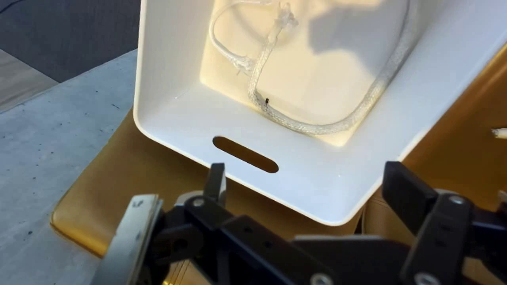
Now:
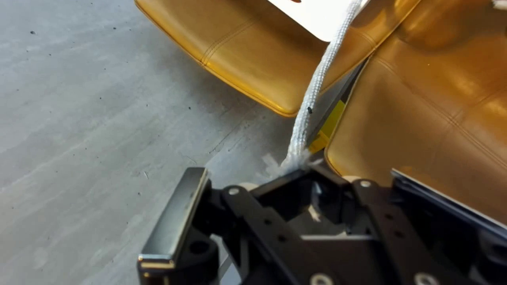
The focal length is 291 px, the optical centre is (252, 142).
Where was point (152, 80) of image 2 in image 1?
out of view
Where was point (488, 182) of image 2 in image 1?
out of view
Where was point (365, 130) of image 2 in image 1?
out of view
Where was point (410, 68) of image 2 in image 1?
hidden
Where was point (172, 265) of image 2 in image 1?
on the gripper
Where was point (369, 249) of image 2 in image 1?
on the gripper
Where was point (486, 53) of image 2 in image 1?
[491, 178]
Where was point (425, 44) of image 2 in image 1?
[421, 175]
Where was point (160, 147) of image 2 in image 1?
out of view
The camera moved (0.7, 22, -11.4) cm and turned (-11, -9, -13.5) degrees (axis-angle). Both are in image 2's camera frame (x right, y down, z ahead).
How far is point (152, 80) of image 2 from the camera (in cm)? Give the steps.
Match in image 1: out of view, so can't triangulate
Depth ≈ 60.9 cm
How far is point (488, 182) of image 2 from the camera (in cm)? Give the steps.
Match in image 1: out of view, so can't triangulate
Depth ≈ 56.0 cm
